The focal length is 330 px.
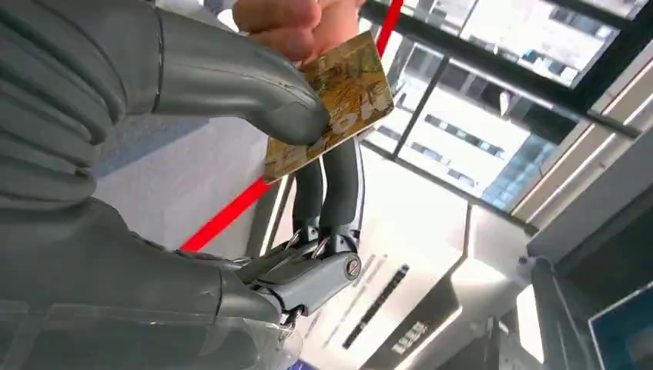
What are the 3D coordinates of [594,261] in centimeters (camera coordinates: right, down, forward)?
(245.2, 68.3, 302.7)

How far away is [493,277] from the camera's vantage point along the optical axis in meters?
3.177

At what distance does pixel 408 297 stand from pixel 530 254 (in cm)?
132.6

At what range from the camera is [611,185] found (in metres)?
2.887

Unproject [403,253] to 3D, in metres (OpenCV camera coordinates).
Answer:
(0.804, 0.704, 3.519)

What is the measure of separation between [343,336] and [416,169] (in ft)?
7.739

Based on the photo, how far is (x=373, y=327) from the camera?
4.075m

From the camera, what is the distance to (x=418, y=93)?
397.4 centimetres

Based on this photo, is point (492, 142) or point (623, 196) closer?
point (623, 196)

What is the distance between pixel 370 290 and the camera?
386.0 cm

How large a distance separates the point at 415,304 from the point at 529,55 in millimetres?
2906

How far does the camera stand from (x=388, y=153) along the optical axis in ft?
14.228

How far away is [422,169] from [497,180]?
0.906m

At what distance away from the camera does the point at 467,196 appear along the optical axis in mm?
4131

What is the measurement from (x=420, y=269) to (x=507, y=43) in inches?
99.71

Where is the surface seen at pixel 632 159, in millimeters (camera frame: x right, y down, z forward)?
(2545, -234, 2748)

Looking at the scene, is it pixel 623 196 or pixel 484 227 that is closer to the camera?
pixel 623 196

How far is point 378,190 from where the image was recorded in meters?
3.699

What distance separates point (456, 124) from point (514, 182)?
1.015 meters

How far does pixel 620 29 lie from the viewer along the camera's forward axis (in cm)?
257.3
